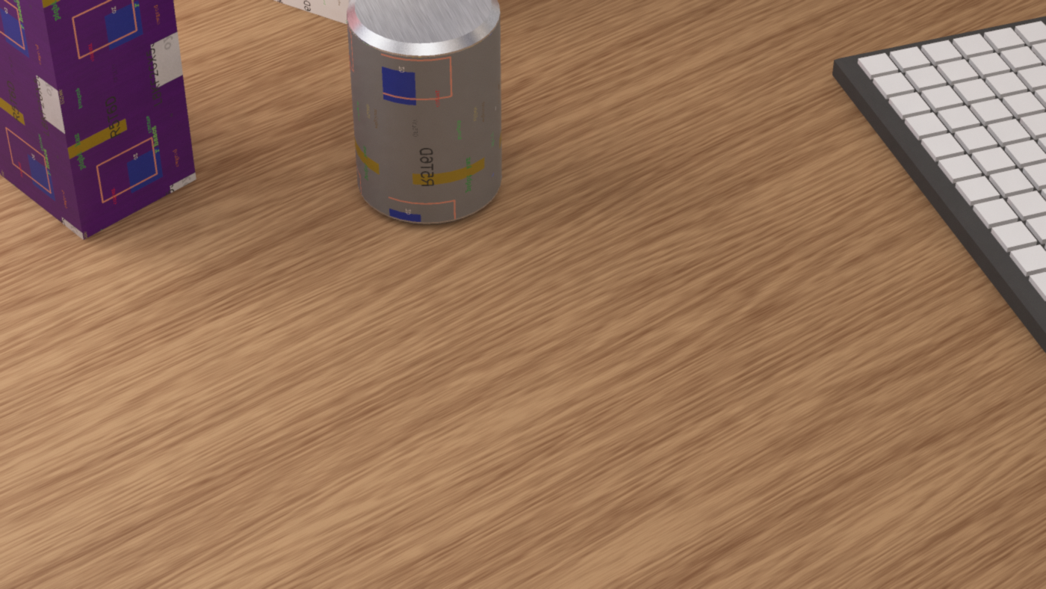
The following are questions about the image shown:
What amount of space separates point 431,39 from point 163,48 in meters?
0.137

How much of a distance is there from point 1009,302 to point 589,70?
0.279 metres

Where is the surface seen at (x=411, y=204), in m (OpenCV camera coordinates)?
(-0.056, -0.045, 1.086)

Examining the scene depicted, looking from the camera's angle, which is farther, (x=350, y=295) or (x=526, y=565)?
(x=350, y=295)

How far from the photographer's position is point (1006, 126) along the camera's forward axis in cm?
113.2

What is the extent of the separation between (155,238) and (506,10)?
0.877ft

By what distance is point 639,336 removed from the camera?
1.036 meters

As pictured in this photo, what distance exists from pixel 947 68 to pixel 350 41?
333mm

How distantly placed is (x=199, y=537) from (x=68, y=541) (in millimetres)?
56

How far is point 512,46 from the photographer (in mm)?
1217

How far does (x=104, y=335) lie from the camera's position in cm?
103.7

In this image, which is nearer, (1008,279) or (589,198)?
(1008,279)

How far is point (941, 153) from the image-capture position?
111.5cm

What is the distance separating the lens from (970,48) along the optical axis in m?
1.186

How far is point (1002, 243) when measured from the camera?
41.85 inches

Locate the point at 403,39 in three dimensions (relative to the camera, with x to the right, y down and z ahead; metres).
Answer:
(-0.056, -0.120, 1.029)

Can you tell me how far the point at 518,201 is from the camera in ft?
3.653

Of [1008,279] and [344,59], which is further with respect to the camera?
[344,59]

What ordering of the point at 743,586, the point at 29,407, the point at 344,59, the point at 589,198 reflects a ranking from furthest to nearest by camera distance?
the point at 344,59 > the point at 589,198 > the point at 29,407 > the point at 743,586

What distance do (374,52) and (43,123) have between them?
6.57 inches

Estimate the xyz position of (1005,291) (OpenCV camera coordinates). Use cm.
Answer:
(23.2, -0.2, 105.0)

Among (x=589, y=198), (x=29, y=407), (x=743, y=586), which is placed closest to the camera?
(x=743, y=586)

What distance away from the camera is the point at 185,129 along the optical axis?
1.103 metres
